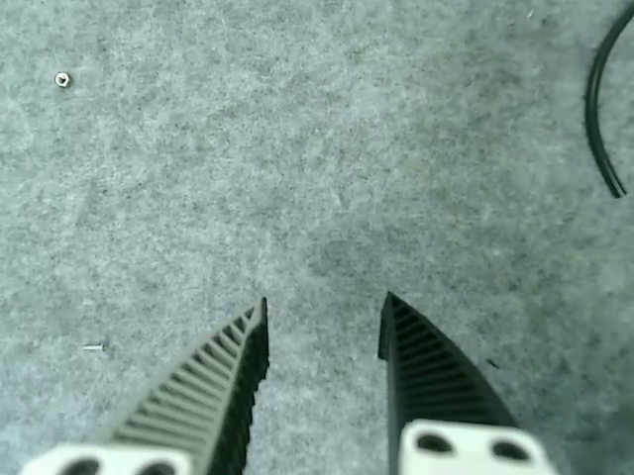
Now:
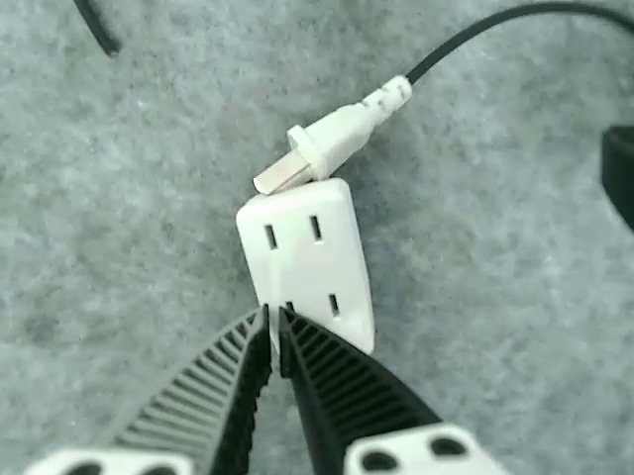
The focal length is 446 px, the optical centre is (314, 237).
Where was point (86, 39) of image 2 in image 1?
[595, 183]
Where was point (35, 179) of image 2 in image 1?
[544, 292]
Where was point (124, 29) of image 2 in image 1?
[625, 176]
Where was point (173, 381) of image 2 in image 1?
on the gripper
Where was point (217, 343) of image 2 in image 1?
on the gripper
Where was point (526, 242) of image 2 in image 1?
out of view
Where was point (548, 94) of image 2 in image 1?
out of view
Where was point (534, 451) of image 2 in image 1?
out of view
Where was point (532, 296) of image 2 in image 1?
out of view
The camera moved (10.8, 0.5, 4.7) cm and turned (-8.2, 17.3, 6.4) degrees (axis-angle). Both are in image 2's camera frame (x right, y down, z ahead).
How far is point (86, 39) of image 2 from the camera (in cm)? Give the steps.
In image 1: (595, 183)
Lens distortion: small
With the camera's turn undone = (595, 183) rotated by (8.2, -17.3, -6.4) degrees = (428, 106)
Shift in x = 428 − 86 = 342 px
Pixels from centre = 428 − 314 = 114 px
Depth = (focal length × move right − pixels from centre × move ahead) / shift = (446 × 10.8 − 114 × 4.7) / 342 = (4816.8 − 535.8) / 342 = 4281 / 342 = 12.5 cm
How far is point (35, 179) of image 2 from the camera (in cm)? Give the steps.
In image 1: (544, 292)
Lens distortion: small
With the camera's turn undone = (544, 292) rotated by (8.2, -17.3, -6.4) degrees = (393, 209)
Shift in x = 393 − 35 = 358 px
Pixels from centre = 393 − 314 = 79 px
Depth = (focal length × move right − pixels from centre × move ahead) / shift = (446 × 10.8 − 79 × 4.7) / 358 = (4816.8 − 371.3) / 358 = 4445.5 / 358 = 12.4 cm
